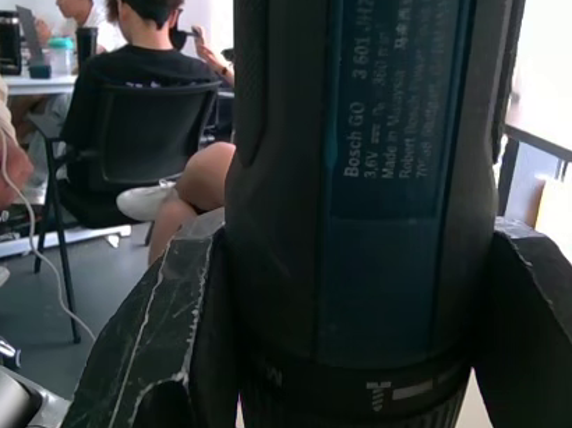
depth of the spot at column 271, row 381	0.08 metres
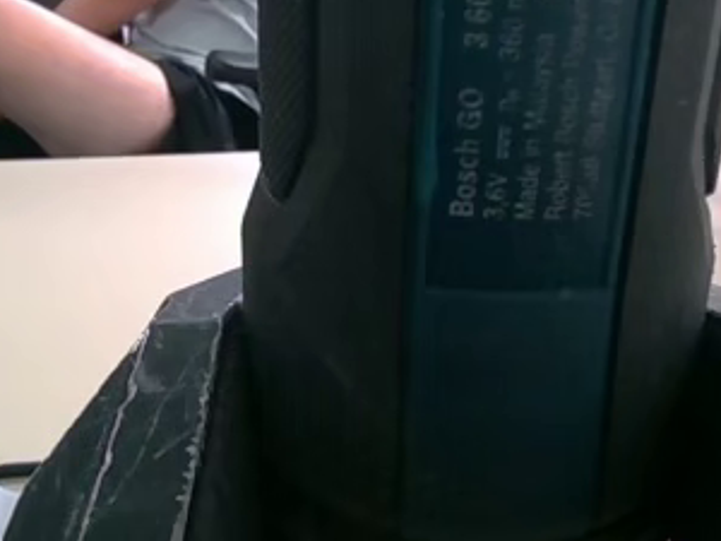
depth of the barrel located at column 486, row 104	0.06 metres
